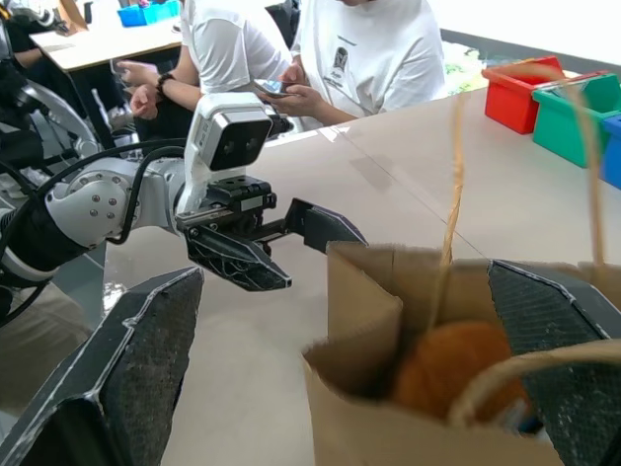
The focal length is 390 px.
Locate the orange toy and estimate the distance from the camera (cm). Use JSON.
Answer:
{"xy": [457, 366], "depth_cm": 20.4}

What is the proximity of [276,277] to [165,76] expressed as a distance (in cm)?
110.8

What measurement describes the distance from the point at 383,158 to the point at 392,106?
1.263 ft

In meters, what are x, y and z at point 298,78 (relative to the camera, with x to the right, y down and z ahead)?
(-0.031, -0.407, 1.021)

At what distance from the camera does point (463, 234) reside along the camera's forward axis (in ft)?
1.380

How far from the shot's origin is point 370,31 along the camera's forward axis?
865 millimetres

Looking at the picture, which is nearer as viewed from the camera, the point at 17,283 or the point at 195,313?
the point at 195,313

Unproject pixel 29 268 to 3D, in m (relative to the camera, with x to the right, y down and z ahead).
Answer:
(-0.224, 0.028, 0.305)

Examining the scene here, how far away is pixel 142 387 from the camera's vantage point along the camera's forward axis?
6.8 cm

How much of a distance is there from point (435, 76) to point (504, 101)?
30.2 centimetres

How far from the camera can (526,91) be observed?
0.561 metres

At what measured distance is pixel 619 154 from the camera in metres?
0.447

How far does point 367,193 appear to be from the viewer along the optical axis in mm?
511

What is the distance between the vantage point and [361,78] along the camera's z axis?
2.985 feet

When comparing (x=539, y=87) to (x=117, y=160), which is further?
(x=539, y=87)

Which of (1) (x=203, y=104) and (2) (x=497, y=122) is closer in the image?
(1) (x=203, y=104)

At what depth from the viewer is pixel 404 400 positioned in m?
0.208

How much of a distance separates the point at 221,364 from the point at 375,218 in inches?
9.66
